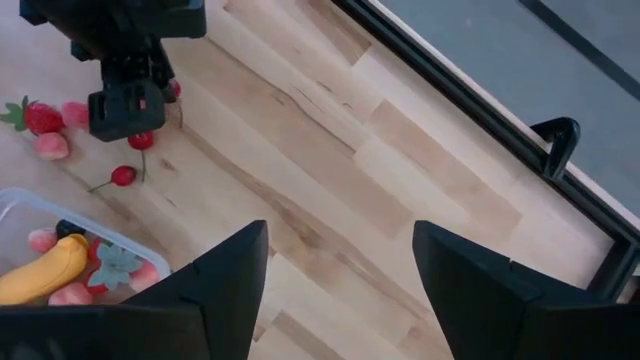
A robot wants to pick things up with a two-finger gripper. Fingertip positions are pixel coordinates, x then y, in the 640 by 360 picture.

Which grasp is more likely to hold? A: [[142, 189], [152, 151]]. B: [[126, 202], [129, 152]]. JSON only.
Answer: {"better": "B", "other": "slips"}

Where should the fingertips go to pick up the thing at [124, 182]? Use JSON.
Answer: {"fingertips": [[122, 196], [134, 157]]}

